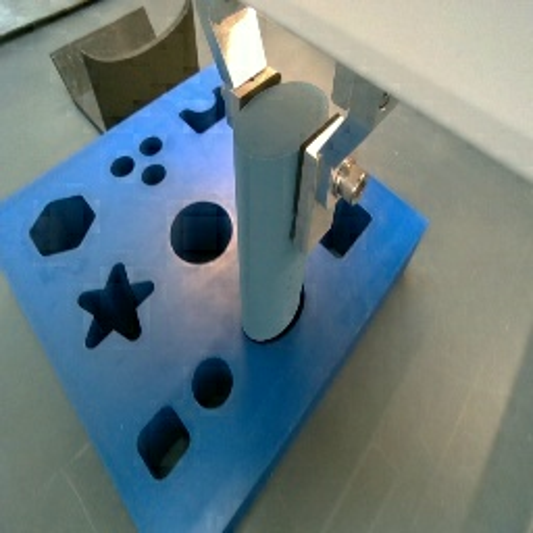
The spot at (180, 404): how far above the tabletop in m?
Roughly 0.050 m.

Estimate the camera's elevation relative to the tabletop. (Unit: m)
Roughly 0.224 m.

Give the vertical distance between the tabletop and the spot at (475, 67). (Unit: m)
Roughly 0.192 m.

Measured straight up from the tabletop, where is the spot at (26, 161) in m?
Roughly 0.000 m.

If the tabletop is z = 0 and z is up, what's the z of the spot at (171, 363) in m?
Roughly 0.050 m.

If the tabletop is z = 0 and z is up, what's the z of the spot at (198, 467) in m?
Roughly 0.050 m.

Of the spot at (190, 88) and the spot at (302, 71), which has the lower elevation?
The spot at (302, 71).

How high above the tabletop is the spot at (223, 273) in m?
Roughly 0.050 m.

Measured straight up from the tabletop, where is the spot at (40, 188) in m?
Roughly 0.049 m.

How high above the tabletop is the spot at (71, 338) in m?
Roughly 0.050 m.

